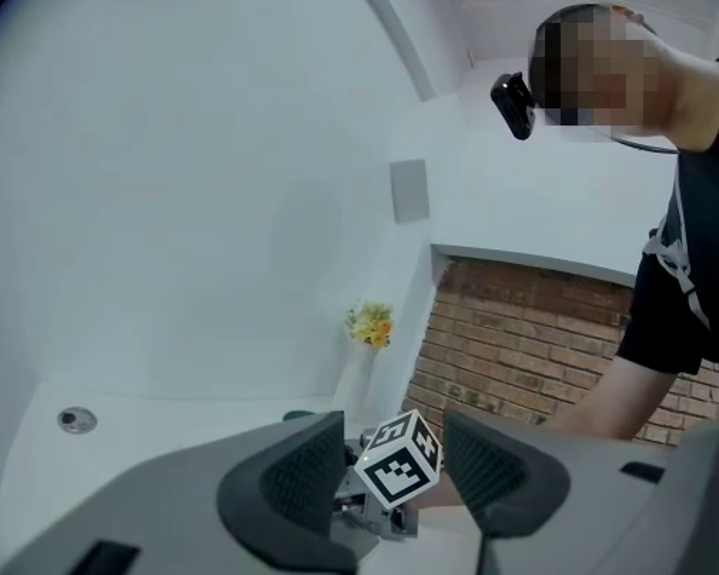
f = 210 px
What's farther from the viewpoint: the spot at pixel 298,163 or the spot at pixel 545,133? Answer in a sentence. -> The spot at pixel 545,133 is the farther one.
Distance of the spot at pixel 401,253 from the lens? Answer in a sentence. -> The camera is 76.5cm from the spot at pixel 401,253.
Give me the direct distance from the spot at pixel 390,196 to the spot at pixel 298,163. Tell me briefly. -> Around 38.0cm, point to point.
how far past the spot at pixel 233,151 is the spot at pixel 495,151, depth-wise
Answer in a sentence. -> Depth difference is 34.6cm.
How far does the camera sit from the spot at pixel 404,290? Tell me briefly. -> Around 71.0cm.
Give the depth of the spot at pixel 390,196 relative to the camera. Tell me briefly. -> Looks like 78.1cm.
